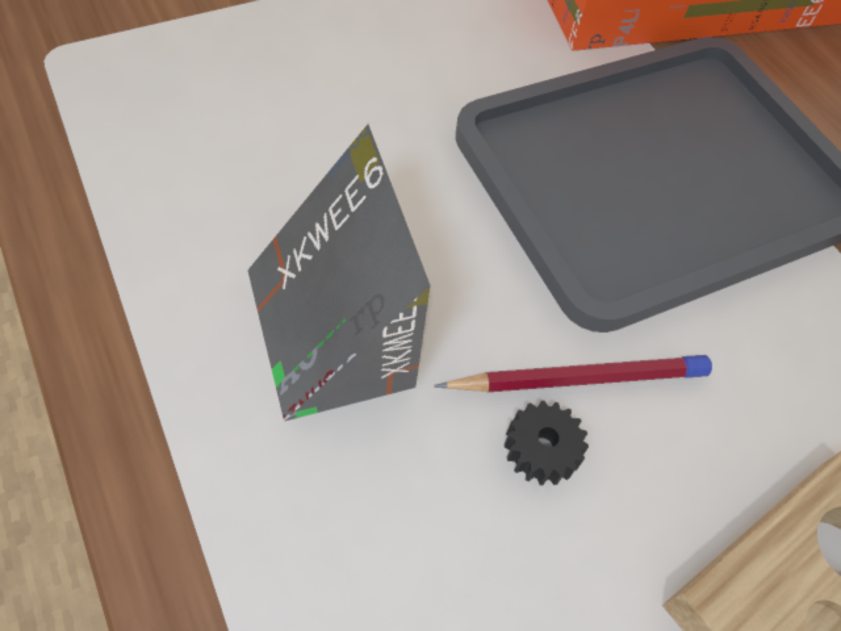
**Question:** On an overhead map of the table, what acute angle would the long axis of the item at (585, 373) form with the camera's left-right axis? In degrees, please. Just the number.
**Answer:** 7

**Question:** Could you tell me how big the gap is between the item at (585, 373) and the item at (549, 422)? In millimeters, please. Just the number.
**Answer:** 7

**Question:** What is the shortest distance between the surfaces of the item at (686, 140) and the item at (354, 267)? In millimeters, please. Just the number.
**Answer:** 61

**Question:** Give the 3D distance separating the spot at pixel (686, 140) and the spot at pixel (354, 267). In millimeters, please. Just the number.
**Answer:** 194

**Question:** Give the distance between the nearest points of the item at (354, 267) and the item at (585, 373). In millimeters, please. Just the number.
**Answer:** 6

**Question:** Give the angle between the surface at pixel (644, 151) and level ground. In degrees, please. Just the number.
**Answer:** 0

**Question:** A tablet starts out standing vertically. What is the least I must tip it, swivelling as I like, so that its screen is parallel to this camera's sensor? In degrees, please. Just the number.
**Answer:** 58

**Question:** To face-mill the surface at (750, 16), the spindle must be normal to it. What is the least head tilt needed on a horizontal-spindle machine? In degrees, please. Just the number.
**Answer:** 0

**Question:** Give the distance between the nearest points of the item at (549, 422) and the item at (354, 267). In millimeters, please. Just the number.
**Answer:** 37

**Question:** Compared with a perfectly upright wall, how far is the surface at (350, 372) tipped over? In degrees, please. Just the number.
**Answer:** 0

